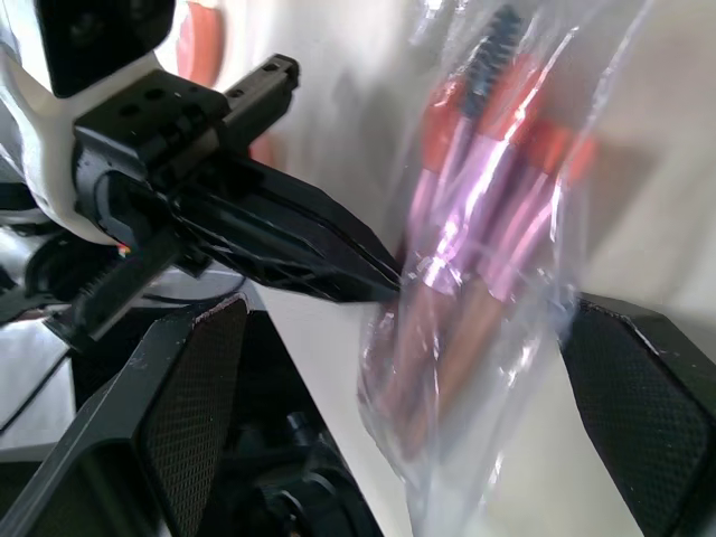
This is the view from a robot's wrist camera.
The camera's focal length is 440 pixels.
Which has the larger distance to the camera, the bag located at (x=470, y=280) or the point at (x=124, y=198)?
The point at (x=124, y=198) is the farther one.
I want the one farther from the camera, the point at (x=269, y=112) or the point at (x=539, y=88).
That would be the point at (x=269, y=112).
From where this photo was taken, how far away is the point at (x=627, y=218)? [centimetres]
The camera is 8.7 cm from the point at (x=627, y=218).
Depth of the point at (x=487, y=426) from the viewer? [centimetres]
It's roughly 11.4 cm from the lens.
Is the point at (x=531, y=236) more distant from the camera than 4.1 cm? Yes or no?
yes
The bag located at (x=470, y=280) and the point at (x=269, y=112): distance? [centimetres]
Looks like 9.2 cm.
